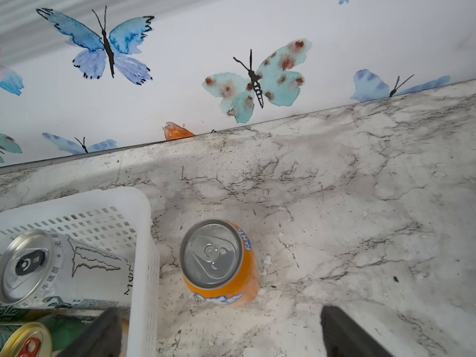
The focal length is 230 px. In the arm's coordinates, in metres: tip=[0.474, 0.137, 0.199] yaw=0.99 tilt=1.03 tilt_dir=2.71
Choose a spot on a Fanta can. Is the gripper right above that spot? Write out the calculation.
Fanta can: pixel (223, 264)
Spot straight below the gripper: (257, 335)
Error right in the picture ≈ -0.012 m
Error up in the picture ≈ 0.042 m
Picture right, in the arm's axes = (cos(yaw), sin(yaw)) = (cos(0.99), sin(0.99)) = (0.549, 0.836)
Picture up, in the arm's axes = (-sin(yaw), cos(yaw)) = (-0.836, 0.549)
Move = error right * picture right + error up * picture up = -0.012 * (0.549, 0.836) + 0.042 * (-0.836, 0.549) = (-0.042, 0.013) m
Goal = tip + move = (0.474, 0.137) + (-0.042, 0.013) = (0.432, 0.150) m
Length of the move = sqrt((-0.042)^2 + 0.013^2) = 0.044 m
Lined up (within 0.02 m)? 0.044 >= 0.02, so no
